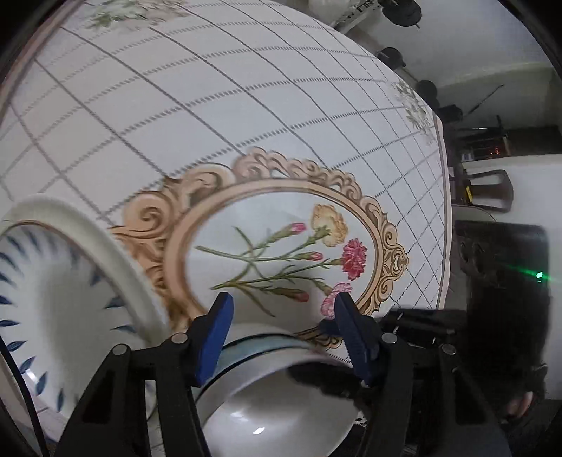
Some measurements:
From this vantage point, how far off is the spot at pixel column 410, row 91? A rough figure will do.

12 inches.

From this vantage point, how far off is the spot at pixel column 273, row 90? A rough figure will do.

7 inches.

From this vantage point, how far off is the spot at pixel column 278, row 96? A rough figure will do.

7 inches.

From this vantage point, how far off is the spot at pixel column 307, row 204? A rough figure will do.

8 inches.

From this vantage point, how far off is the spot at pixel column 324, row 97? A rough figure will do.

8 inches.

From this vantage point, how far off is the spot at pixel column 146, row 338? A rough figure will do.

4 inches.

